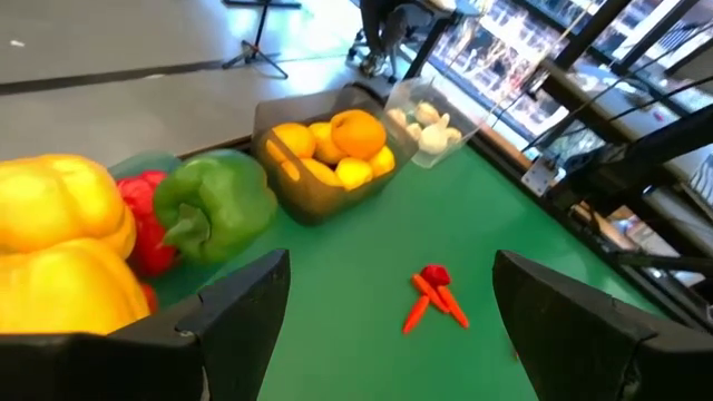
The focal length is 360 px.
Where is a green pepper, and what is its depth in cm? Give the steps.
Position in the image: (214, 196)
Edges: (165, 243), (262, 168)
Span in the image = √((262 - 165)² + (243 - 168)²) = 123 px
Physical span ≈ 8.3 cm
Distance = focal length · physical span / span in the image = 360 · 8.3 / 123 = 24.3 cm
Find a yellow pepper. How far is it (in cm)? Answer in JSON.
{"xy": [62, 205], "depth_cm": 20.0}
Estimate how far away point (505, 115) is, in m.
3.143
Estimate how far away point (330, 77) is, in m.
2.348
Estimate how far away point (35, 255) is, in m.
0.162
